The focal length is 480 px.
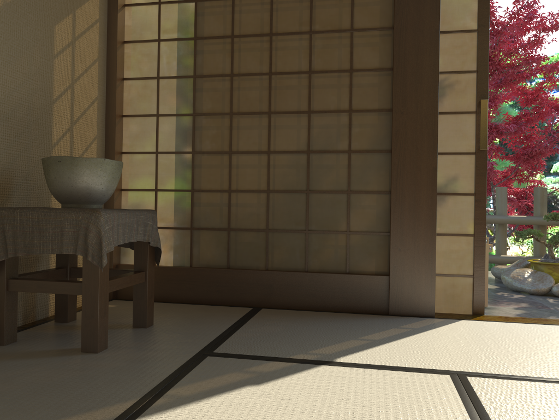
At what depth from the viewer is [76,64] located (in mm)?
2889

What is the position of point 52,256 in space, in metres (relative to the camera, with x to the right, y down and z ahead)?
(-1.27, 0.26, 2.70)

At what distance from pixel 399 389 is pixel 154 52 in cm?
262

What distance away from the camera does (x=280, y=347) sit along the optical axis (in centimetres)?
212

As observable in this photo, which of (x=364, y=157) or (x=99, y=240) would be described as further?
(x=364, y=157)

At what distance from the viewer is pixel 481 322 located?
2.69 meters

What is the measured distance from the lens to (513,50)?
5128 millimetres

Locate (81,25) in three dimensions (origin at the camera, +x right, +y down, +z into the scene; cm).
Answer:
(-120, -111, 292)

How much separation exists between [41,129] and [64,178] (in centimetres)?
65

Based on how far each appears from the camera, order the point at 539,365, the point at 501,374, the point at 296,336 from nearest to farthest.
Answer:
the point at 501,374 → the point at 539,365 → the point at 296,336

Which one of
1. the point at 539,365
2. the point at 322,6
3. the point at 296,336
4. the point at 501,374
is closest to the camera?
the point at 501,374

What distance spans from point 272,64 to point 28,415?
2379mm

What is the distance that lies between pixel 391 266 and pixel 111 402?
5.97 ft

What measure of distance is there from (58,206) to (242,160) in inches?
44.2

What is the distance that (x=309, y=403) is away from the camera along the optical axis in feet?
4.96

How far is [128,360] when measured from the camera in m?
1.90

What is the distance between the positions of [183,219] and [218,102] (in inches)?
31.4

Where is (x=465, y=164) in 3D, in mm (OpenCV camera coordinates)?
(1144, -280, 2972)

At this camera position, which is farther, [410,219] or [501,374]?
[410,219]

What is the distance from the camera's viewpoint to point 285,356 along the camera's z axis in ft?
6.55

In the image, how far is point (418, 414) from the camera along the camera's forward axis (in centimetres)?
144

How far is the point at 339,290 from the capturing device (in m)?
2.95

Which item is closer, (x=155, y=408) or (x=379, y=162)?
(x=155, y=408)
